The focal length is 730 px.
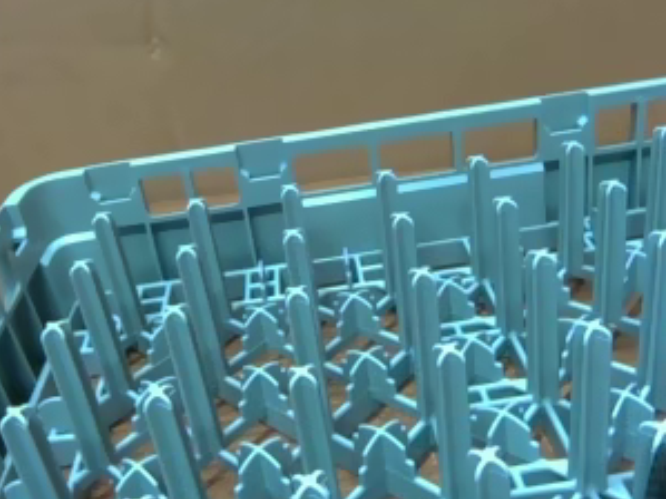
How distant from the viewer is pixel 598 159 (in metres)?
0.453

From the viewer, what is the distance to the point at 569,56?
1.888 ft

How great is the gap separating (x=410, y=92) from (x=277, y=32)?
11.9cm

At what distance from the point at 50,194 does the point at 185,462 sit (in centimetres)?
22.8

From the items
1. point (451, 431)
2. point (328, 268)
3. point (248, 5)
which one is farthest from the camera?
point (248, 5)

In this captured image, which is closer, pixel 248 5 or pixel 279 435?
pixel 279 435

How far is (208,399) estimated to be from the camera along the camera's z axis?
0.341 metres

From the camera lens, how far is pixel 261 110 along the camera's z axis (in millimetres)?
597

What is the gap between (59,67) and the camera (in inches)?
22.76

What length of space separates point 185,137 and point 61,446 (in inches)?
12.57

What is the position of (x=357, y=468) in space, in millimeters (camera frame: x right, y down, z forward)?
(11, 99, 334)

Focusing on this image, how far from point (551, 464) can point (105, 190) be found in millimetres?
296

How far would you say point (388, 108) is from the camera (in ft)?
1.957

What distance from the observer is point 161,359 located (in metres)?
0.421

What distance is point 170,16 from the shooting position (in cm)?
55.8

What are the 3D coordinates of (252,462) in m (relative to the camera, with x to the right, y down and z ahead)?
(-0.036, 0.093, 0.323)

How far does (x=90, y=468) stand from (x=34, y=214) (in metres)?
0.165

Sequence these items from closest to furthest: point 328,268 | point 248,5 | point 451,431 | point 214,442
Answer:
1. point 451,431
2. point 214,442
3. point 328,268
4. point 248,5

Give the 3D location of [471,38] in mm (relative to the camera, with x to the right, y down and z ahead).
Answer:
(109, -167, 568)

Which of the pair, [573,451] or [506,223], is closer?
[573,451]

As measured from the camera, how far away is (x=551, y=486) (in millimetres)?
297

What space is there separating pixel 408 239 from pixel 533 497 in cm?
16.0

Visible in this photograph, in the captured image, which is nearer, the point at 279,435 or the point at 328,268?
the point at 279,435
